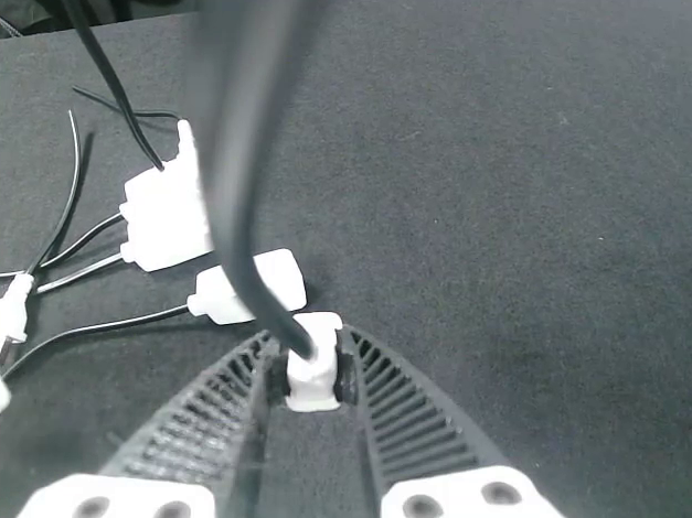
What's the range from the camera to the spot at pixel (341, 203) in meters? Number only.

0.269

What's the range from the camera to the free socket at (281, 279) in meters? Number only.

0.242

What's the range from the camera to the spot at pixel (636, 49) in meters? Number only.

0.294

